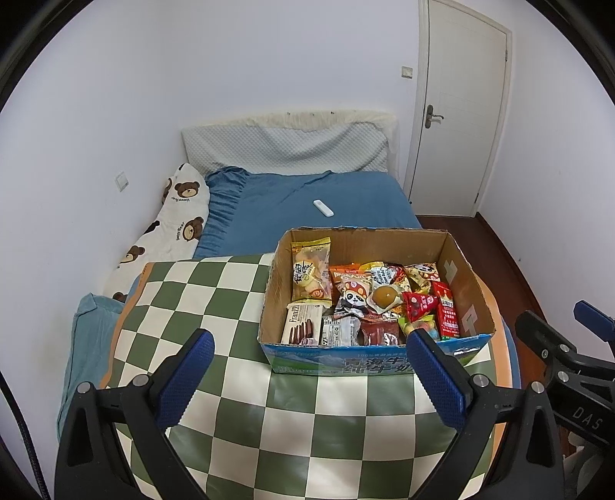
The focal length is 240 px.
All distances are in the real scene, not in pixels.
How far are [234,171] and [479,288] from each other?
5.212 feet

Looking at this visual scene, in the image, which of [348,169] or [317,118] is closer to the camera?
[317,118]

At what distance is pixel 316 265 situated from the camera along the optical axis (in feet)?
1.391

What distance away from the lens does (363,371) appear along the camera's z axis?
0.316 meters

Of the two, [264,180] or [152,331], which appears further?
[264,180]

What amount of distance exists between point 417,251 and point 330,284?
19.9cm

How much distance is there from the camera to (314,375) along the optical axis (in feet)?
1.133

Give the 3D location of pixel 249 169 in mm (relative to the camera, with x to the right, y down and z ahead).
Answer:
(-418, -645, 1553)

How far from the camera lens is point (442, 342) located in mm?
247

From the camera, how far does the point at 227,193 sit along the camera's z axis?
4.542 feet

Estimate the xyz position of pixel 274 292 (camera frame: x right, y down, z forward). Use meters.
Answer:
(-0.053, 0.051, 0.367)

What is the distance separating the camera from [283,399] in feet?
1.061

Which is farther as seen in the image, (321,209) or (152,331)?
(321,209)

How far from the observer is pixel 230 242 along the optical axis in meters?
1.109

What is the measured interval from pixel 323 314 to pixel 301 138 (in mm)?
1373

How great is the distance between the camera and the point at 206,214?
4.062 ft

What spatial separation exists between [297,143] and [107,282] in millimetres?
1382

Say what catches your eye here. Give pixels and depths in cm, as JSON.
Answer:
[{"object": "white remote", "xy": [323, 209], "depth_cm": 126.6}]
